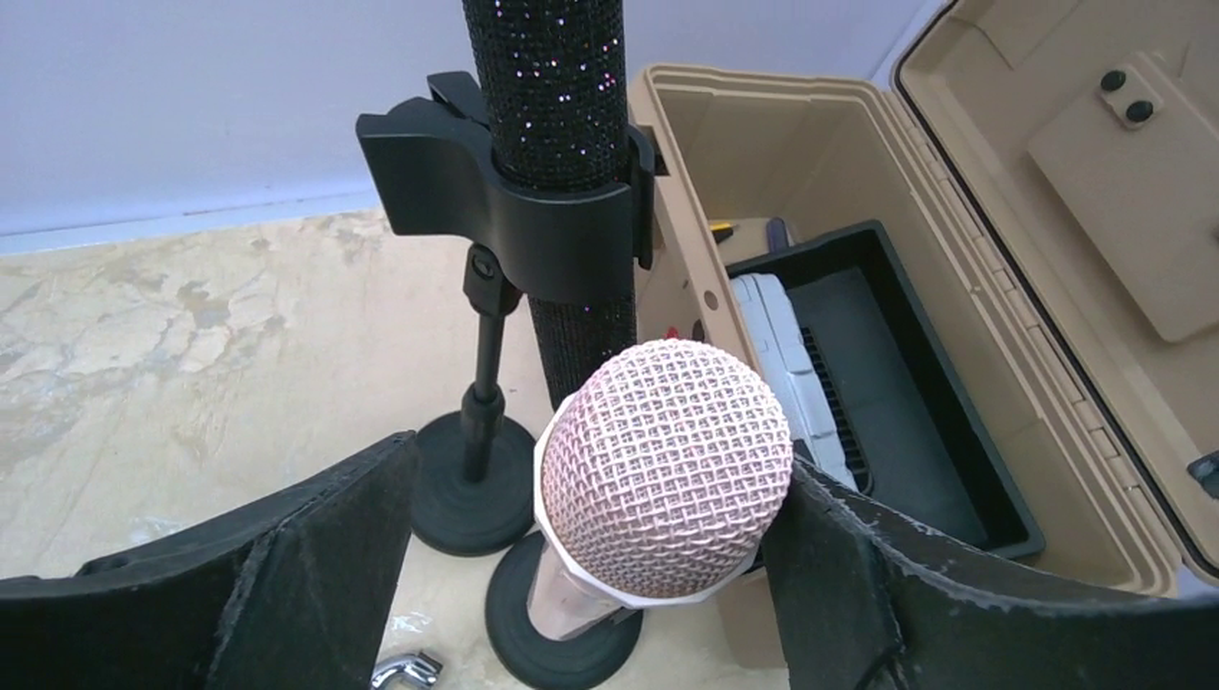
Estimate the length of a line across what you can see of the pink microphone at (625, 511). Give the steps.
Real span ≈ 4.1 cm
Endpoints: (554, 419), (695, 602)
Apparent span = √((695 − 554)² + (602 − 419)²) = 231 px
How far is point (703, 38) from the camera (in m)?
0.581
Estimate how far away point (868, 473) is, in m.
0.471
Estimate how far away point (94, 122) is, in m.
0.436
